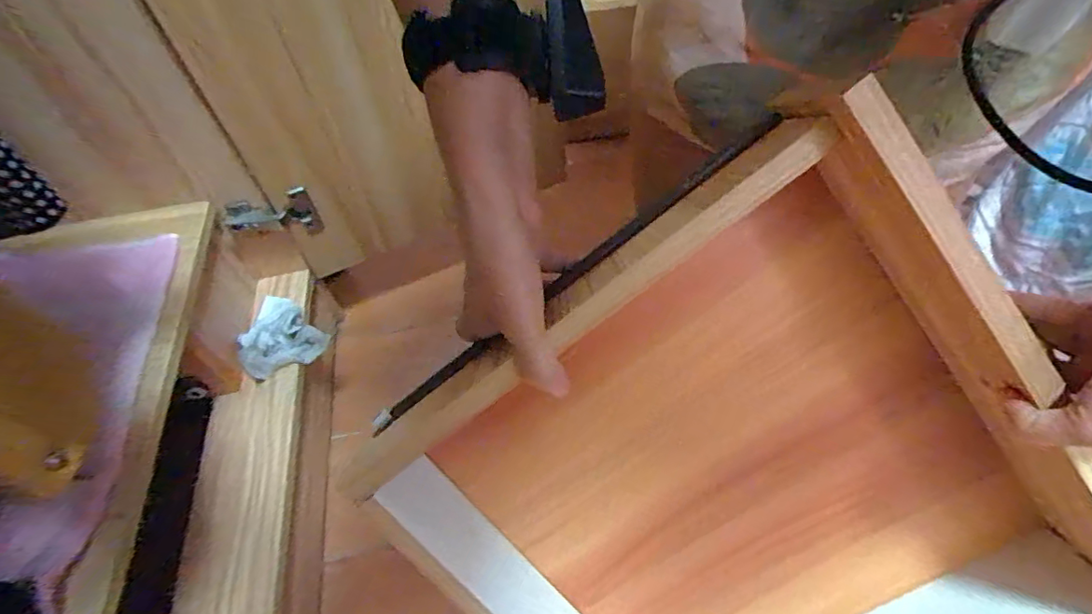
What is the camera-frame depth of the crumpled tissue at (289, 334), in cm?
65.4
